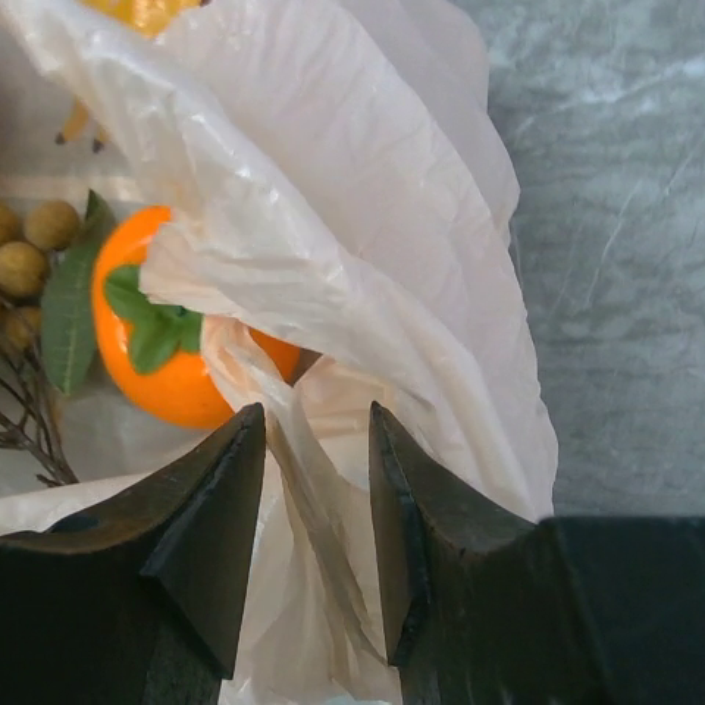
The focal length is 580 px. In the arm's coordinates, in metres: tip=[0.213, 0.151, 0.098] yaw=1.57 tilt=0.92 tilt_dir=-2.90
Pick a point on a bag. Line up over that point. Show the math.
Bag: at (315, 138)
Spot straight below the gripper: (342, 412)
Gap right in the picture ≈ -0.006 m
Gap up in the picture ≈ 0.079 m
Picture right, in the arm's axes = (cos(yaw), sin(yaw)) = (cos(1.57), sin(1.57)) = (0.001, 1.000)
Picture up, in the arm's axes = (-sin(yaw), cos(yaw)) = (-1.000, 0.001)
Move = gap right × picture right + gap up × picture up = -0.006 × (0.001, 1.000) + 0.079 × (-1.000, 0.001) = (-0.079, -0.006) m
New position = tip + move = (0.213, 0.151) + (-0.079, -0.006) = (0.134, 0.145) m
Length of the move = √((-0.079)² + (-0.006)²) = 0.079 m
Already lined up (within 0.02 m)? 0.079 ≥ 0.02, so no
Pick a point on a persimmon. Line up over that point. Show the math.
Persimmon: at (149, 341)
Spot straight below the gripper: (342, 412)
Gap right in the picture ≈ -0.073 m
Gap up in the picture ≈ 0.021 m
Picture right, in the arm's axes = (cos(yaw), sin(yaw)) = (cos(1.57), sin(1.57)) = (0.001, 1.000)
Picture up, in the arm's axes = (-sin(yaw), cos(yaw)) = (-1.000, 0.001)
Move = gap right × picture right + gap up × picture up = -0.073 × (0.001, 1.000) + 0.021 × (-1.000, 0.001) = (-0.021, -0.073) m
New position = tip + move = (0.213, 0.151) + (-0.021, -0.073) = (0.192, 0.078) m
Length of the move = √((-0.021)² + (-0.073)²) = 0.076 m
Already lined up (within 0.02 m)? 0.076 ≥ 0.02, so no
